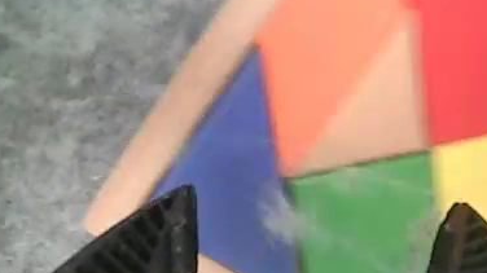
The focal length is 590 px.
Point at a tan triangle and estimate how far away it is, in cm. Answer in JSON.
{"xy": [378, 122], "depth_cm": 14.6}
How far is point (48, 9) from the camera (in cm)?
14.0
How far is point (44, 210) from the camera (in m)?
0.15
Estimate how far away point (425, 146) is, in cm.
14.7
